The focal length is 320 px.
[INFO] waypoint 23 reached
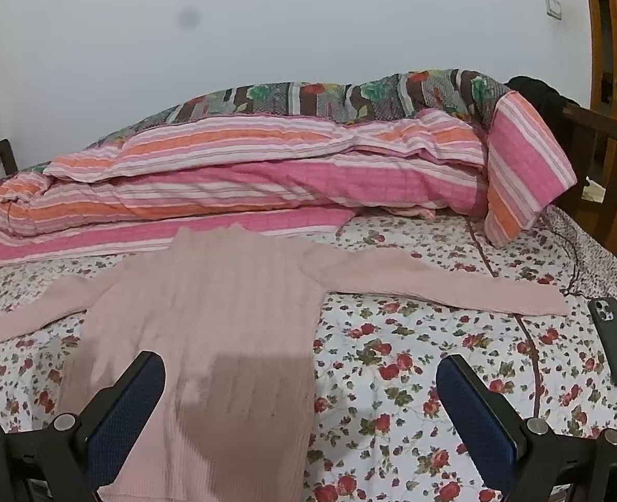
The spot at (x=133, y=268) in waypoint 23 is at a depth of 54.0 cm.
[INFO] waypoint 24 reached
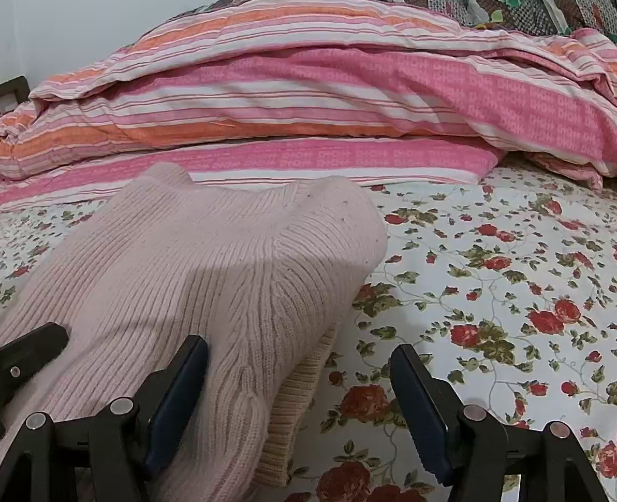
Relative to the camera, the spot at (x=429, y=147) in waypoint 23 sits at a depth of 59.9 cm.
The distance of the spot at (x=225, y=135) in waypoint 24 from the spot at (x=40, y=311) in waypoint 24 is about 31.9 cm.
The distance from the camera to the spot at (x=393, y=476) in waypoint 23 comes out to 23.6 cm.
